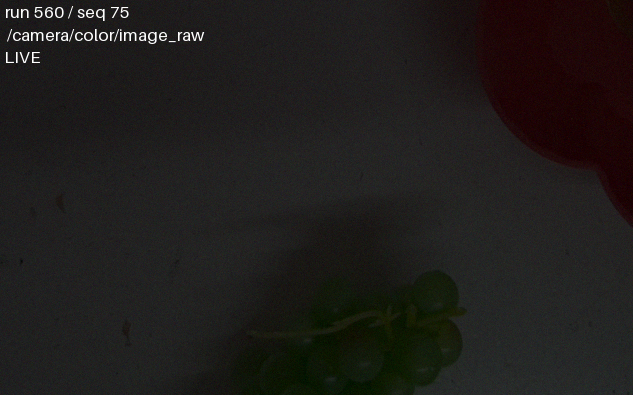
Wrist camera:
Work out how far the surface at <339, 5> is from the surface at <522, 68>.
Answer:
About 9.3 centimeters.
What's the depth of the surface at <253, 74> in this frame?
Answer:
About 25.8 centimeters.
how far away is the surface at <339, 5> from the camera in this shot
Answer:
About 25.9 centimeters.
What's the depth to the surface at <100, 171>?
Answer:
About 25.6 centimeters.
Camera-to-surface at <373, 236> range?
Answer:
About 26.1 centimeters.
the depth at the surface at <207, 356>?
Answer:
About 25.9 centimeters.
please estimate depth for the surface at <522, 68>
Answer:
About 23.5 centimeters.
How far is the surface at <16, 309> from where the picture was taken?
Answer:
About 25.5 centimeters.
